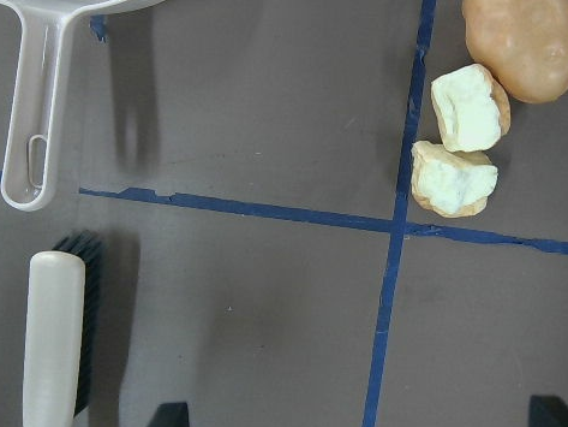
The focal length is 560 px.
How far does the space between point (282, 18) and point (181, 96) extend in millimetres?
95

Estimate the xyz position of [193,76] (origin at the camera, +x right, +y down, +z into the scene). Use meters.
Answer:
(-0.068, -0.103, 0.424)

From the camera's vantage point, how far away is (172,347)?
457mm

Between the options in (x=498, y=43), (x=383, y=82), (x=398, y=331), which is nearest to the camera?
(x=498, y=43)

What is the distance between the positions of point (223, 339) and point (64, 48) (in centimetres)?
24.2

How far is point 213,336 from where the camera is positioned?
452 millimetres

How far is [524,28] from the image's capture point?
1.131 feet

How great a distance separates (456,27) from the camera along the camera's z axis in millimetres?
399

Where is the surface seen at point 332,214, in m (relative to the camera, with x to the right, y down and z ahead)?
(0.037, 0.001, 0.428)

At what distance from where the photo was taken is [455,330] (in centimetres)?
43.2

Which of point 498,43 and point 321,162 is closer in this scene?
point 498,43

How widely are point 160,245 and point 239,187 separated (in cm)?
7.9

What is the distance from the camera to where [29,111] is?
362mm

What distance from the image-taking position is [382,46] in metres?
0.407

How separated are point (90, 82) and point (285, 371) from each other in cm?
27.1

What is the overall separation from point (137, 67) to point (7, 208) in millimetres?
153

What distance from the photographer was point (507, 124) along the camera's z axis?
1.200ft

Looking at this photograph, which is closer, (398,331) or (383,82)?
(383,82)

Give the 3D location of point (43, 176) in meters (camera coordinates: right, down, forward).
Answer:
(-0.147, -0.023, 0.352)

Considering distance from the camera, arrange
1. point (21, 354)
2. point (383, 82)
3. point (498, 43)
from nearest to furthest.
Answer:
point (498, 43) < point (383, 82) < point (21, 354)

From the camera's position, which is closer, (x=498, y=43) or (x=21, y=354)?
(x=498, y=43)

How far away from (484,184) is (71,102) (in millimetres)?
314

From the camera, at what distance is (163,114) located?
0.431m
